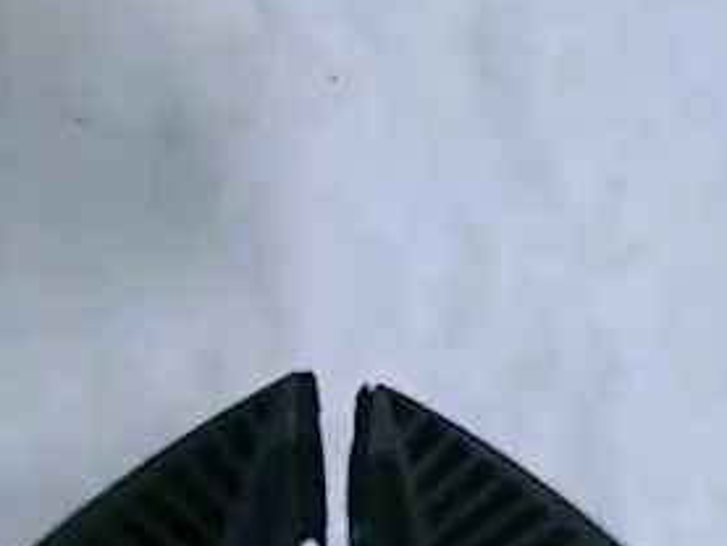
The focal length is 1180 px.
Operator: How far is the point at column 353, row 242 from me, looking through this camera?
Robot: About 15.1 cm.
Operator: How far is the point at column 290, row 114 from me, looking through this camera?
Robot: About 14.8 cm.
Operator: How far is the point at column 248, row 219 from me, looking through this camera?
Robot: About 15.1 cm.
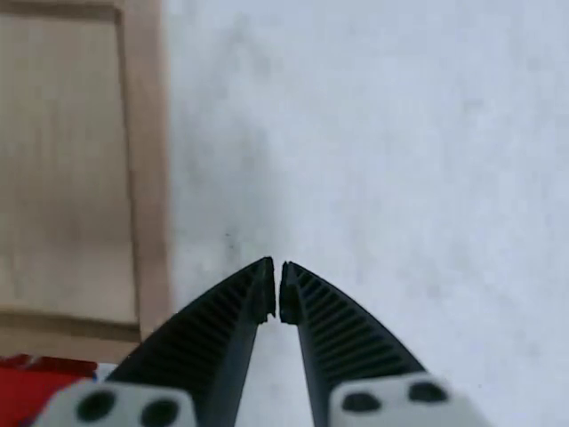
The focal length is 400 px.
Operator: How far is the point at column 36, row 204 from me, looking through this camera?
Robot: About 12.8 cm.
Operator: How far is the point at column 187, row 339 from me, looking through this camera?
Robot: About 9.3 cm.
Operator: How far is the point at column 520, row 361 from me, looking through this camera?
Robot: About 14.5 cm.
